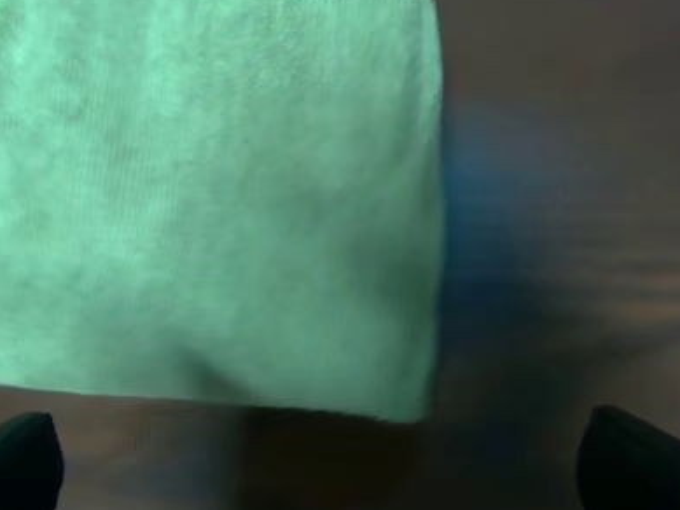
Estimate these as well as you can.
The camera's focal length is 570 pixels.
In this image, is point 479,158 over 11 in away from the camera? no
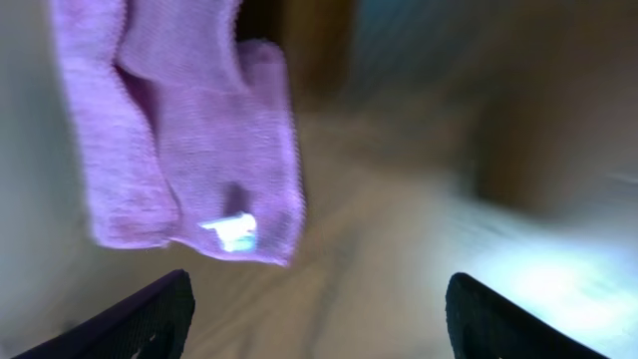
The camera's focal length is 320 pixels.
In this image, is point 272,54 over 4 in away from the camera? yes
